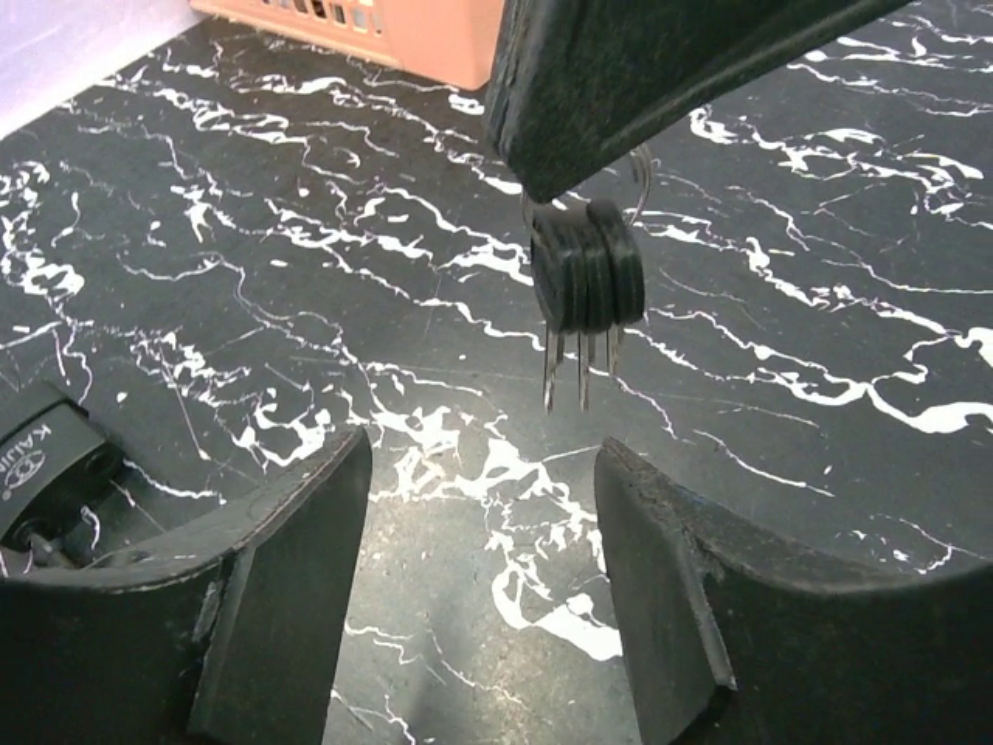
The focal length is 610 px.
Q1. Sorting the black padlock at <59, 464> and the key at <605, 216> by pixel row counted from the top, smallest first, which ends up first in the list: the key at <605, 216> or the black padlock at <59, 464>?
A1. the key

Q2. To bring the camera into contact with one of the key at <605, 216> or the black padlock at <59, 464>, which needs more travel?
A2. the black padlock

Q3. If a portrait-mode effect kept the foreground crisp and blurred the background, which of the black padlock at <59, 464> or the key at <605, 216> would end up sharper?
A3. the key

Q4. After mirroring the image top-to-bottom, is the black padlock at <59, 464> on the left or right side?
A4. left

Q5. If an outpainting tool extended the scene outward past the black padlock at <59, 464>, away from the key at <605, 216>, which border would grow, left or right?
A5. left

